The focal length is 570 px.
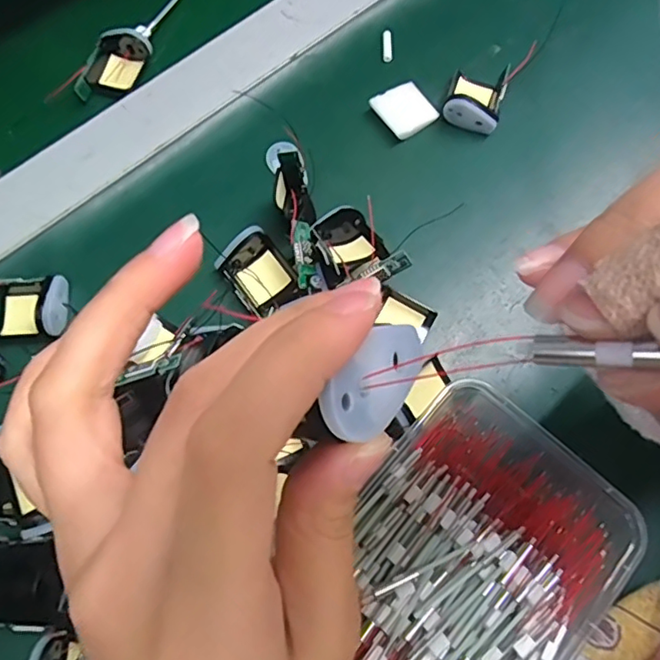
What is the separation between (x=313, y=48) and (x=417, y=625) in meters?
0.359

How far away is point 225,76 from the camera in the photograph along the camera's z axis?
0.387 m

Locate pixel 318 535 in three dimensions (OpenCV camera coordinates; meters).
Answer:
(-0.002, 0.044, 0.126)

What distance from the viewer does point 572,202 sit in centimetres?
36.5

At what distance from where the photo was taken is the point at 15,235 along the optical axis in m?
0.358

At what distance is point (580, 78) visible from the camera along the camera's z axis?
0.393m

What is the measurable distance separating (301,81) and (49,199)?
0.606ft

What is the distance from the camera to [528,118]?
0.380 meters

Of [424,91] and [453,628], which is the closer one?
[453,628]

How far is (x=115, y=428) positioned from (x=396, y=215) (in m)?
0.274

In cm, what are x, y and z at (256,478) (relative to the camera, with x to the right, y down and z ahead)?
(-1.2, 2.5, 9.7)

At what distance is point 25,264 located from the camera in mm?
355

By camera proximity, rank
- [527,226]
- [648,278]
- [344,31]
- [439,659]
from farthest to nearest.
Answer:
[344,31] > [527,226] > [439,659] > [648,278]

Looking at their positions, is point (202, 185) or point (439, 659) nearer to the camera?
point (439, 659)

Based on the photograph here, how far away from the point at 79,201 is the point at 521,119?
29.7 centimetres

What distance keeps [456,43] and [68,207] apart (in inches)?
11.37

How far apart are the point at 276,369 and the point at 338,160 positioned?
0.303m

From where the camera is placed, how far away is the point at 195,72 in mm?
382

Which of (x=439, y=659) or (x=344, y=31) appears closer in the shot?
(x=439, y=659)

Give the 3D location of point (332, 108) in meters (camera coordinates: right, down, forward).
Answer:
(0.002, -0.154, 0.388)

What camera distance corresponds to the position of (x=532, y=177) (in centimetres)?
37.5

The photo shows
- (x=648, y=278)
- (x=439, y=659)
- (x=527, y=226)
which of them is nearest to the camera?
(x=648, y=278)

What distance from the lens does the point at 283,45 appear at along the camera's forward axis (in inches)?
15.74
